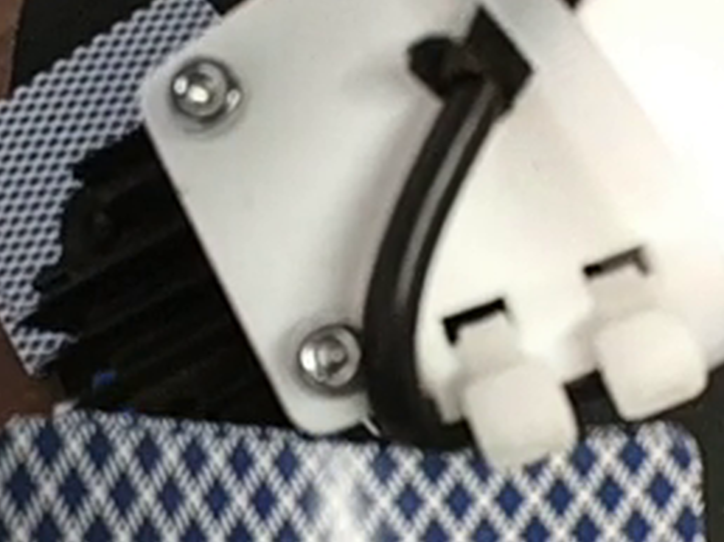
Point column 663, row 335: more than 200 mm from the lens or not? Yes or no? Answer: No
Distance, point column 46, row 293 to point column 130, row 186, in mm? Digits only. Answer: 13
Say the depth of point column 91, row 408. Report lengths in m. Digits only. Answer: 0.084
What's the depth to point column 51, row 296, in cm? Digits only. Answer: 8.4
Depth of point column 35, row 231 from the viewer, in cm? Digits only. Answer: 22.4
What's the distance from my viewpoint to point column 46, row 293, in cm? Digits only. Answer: 8.4
